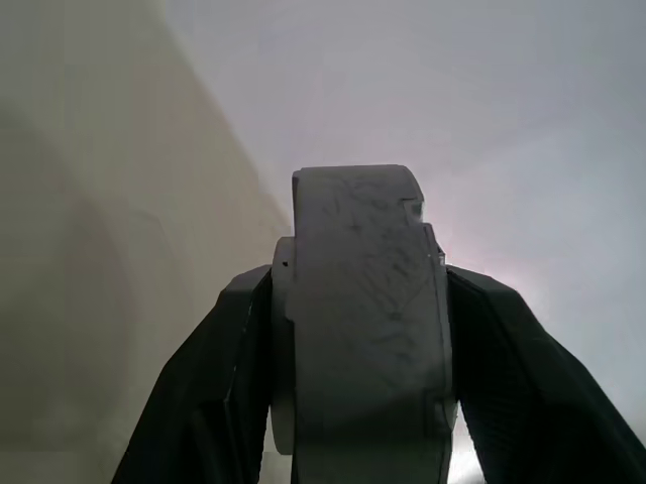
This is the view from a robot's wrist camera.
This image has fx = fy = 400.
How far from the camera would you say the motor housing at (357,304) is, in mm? Close to 76mm.
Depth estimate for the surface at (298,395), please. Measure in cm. Maybe 7cm.
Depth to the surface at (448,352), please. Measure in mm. The camera is 72mm from the surface at (448,352).
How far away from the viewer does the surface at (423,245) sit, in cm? Approximately 8cm.
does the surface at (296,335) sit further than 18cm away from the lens Nope
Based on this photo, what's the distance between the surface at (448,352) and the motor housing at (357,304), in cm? Close to 2cm.
